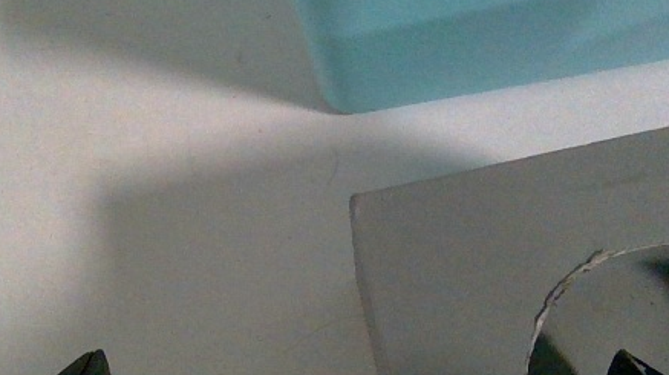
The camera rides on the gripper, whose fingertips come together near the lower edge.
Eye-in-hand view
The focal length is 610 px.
[request] Is the cube at column 458, row 297 less than 5 centimetres from the gripper's fingertips?
[reply] Yes
